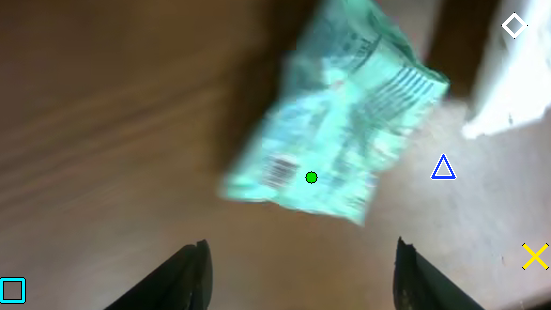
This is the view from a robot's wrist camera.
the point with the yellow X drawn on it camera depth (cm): 28.4
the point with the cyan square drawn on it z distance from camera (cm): 24.1
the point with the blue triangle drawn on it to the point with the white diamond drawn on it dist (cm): 10.1
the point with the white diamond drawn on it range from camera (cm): 15.3
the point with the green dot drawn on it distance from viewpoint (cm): 18.6
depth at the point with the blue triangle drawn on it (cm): 22.7
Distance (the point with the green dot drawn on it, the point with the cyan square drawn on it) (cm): 21.5
